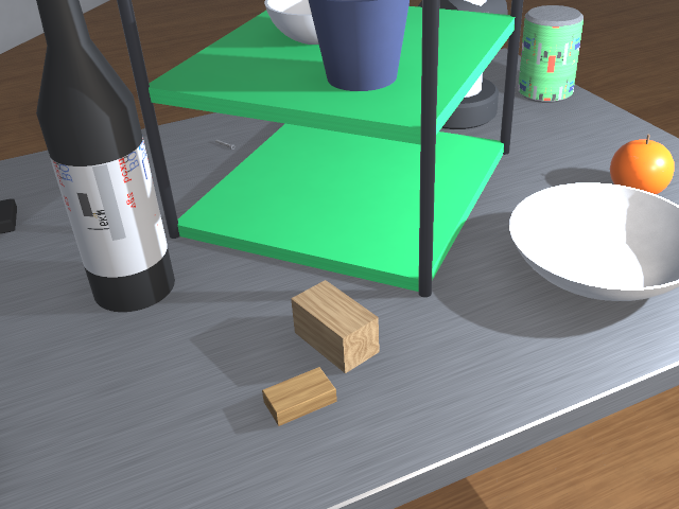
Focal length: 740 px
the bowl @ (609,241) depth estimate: 71.7 centimeters
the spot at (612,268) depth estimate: 68.2 centimeters
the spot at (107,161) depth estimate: 58.9 centimeters
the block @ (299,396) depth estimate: 55.8 centimeters
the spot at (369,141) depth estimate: 89.4 centimeters
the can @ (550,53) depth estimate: 94.9 centimeters
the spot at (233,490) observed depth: 50.8 centimeters
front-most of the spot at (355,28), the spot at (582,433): The spot at (355,28)
